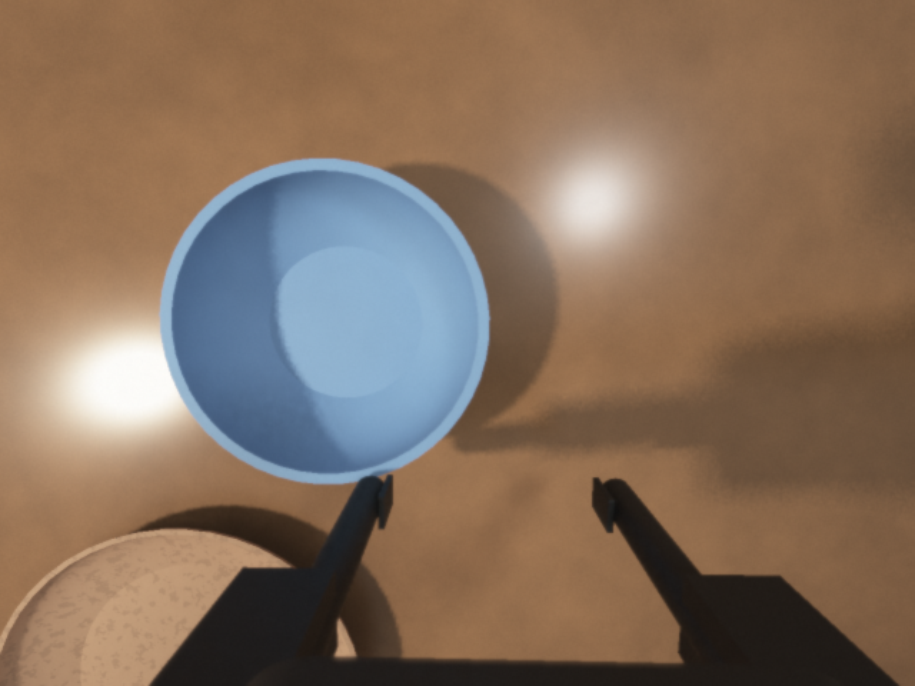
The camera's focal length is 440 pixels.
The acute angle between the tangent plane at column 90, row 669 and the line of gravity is 90 deg.
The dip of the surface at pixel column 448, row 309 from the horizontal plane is 45 deg.
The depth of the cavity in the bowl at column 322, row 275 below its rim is 3 cm.
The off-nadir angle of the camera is 5 deg.
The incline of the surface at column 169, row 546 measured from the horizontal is 30 deg.
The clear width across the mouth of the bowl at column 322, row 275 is 11 cm.
